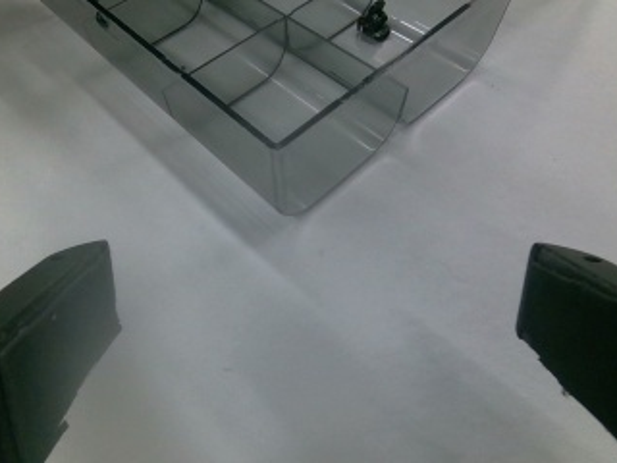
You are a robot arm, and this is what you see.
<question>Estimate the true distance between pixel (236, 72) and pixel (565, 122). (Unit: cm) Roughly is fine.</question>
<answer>14cm</answer>
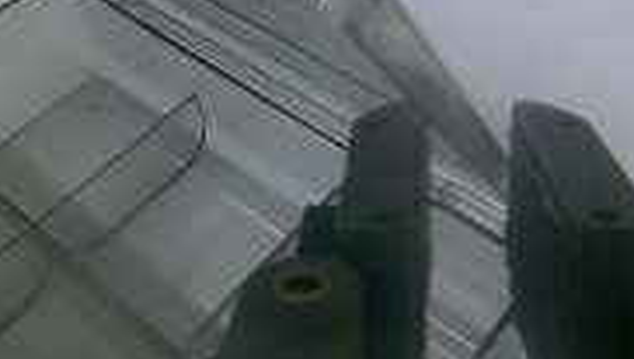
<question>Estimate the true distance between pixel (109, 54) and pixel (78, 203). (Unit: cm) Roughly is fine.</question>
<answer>6cm</answer>
